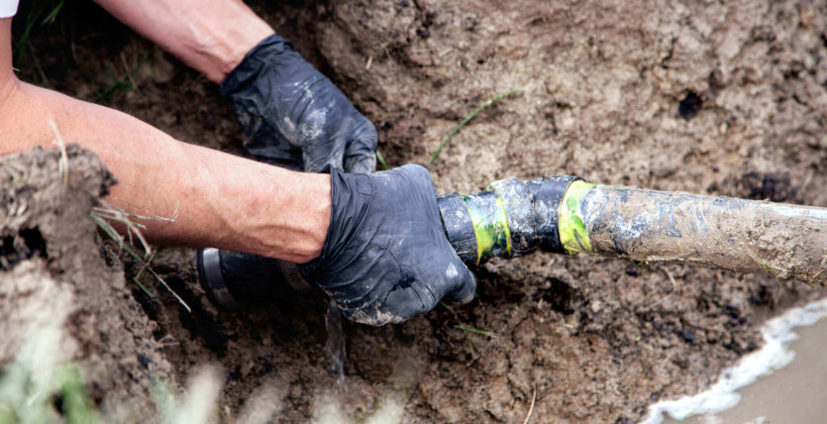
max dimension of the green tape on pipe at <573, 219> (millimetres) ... 54
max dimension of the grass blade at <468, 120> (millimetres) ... 107
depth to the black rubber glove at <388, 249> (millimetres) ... 511
